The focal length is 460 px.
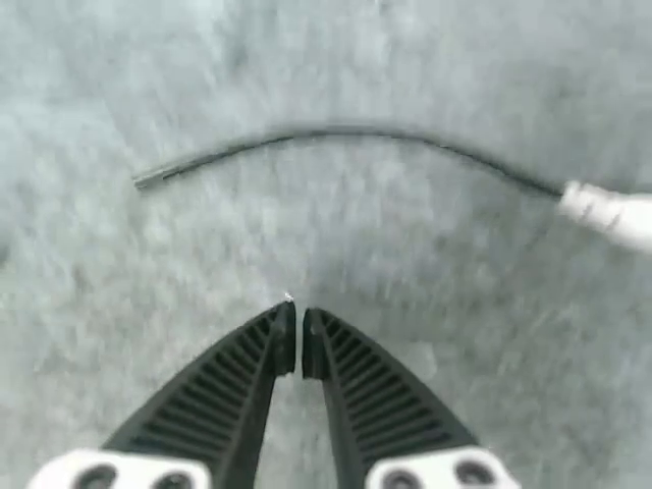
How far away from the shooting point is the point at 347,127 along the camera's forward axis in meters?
0.140

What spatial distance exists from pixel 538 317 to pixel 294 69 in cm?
10.4

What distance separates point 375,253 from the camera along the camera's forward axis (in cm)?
13.6

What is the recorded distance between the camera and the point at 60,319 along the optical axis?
0.134 meters

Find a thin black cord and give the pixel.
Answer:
[336, 131]

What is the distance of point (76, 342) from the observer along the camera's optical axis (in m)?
0.133

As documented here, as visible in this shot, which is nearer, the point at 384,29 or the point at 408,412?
the point at 408,412

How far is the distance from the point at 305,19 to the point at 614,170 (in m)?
0.105

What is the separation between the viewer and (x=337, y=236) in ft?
0.449

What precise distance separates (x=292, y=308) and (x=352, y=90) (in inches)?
2.71

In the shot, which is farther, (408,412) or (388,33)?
(388,33)

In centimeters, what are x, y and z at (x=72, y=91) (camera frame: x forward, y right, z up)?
(14.0, -8.0, 4.7)

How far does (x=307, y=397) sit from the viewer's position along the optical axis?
13.2 centimetres

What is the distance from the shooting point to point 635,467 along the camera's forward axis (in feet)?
0.432

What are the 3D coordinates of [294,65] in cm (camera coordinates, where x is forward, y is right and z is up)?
(14.2, -1.3, 5.5)

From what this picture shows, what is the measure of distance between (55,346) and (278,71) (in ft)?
0.343

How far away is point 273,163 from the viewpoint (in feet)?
0.455
